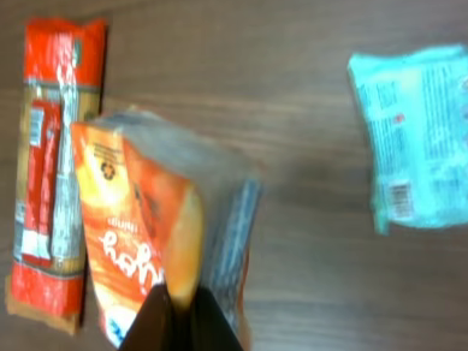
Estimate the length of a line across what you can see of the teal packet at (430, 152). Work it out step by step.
Actual size ≈ 12.1 cm
Edge pixels: (413, 54), (443, 227)
Size in pixels = √((443 − 413)² + (227 − 54)²) = 176 px
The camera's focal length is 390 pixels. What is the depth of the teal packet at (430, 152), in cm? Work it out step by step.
Depth = focal length × actual size / size in pixels = 390 × 12.1 / 176 = 26.8 cm
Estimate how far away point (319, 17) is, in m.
0.30
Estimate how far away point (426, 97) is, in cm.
25.7
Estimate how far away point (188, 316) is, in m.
0.09
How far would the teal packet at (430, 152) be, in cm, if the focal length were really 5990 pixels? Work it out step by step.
Depth = focal length × actual size / size in pixels = 5990 × 12.1 / 176 = 411.8 cm
